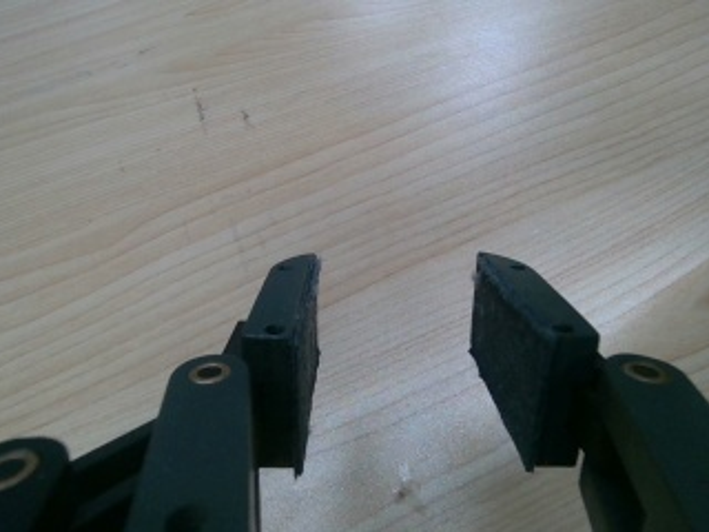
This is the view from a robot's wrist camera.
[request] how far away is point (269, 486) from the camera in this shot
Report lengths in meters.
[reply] 0.14 m.
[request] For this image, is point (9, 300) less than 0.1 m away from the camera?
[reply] No.
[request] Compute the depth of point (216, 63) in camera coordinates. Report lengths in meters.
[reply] 0.27 m.
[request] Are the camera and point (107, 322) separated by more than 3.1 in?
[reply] Yes.
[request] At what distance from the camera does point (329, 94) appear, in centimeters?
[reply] 24 cm.
